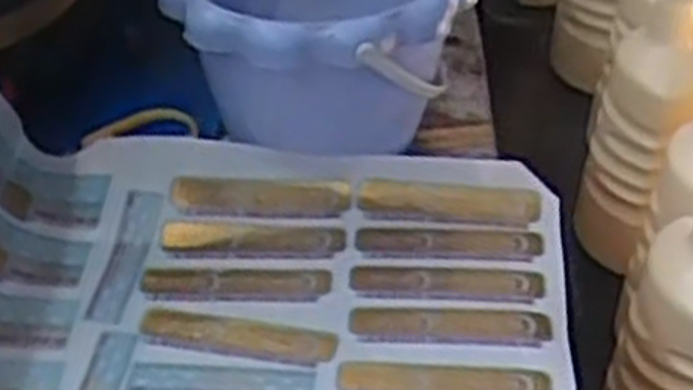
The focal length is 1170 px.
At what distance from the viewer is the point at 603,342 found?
936mm

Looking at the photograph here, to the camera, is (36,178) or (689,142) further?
(689,142)

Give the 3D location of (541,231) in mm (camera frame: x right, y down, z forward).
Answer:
(99, 18, 599)

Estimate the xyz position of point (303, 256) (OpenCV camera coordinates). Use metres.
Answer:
(-0.022, 0.031, 0.585)

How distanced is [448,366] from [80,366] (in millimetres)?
168

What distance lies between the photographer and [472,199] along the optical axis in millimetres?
611

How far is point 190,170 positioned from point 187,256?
0.049 m

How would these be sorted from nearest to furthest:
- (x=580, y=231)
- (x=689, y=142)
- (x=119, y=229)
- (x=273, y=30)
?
(x=273, y=30) < (x=119, y=229) < (x=689, y=142) < (x=580, y=231)

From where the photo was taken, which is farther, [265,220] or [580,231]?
[580,231]

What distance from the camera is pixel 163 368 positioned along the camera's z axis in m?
0.529

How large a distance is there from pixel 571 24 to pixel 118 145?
0.641 meters

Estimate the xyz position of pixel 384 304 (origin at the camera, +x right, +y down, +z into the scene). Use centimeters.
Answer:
(1.8, 5.3, 56.1)

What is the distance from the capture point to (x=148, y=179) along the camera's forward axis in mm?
607

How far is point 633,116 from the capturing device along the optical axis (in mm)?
865

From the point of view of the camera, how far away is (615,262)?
951 mm

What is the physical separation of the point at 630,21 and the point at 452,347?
0.514m

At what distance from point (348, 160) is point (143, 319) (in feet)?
0.446

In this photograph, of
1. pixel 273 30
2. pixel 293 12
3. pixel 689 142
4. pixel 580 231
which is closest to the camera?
pixel 273 30

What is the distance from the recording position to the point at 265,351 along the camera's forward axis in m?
0.536

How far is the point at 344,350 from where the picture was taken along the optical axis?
0.537 m

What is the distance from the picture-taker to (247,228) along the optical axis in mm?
599

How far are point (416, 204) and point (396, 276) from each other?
0.050 m
